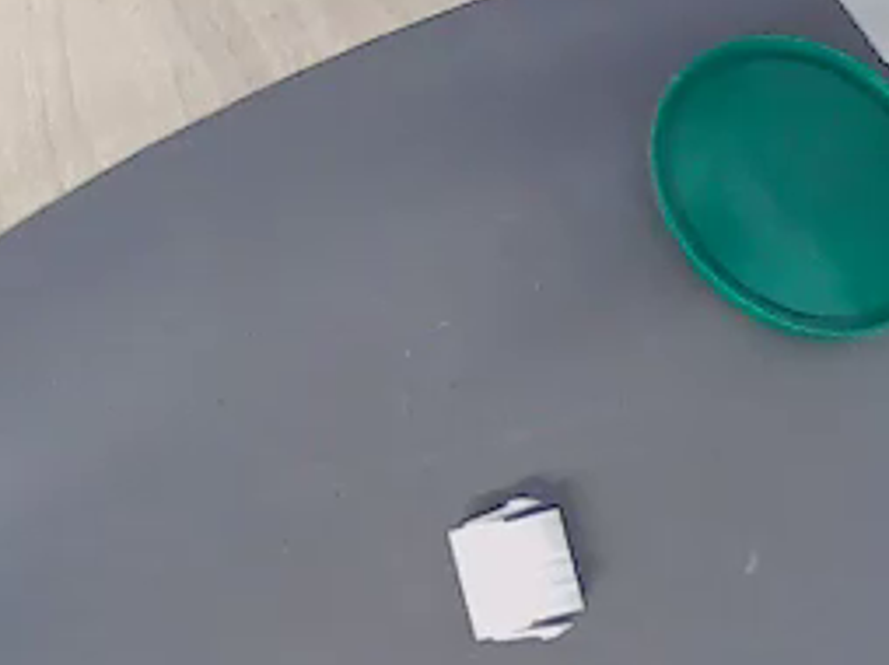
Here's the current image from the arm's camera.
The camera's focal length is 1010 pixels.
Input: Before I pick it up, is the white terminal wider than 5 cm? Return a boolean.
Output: False
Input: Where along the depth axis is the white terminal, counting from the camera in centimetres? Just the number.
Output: 21.3
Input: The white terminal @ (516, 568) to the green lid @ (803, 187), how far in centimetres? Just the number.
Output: 12.3
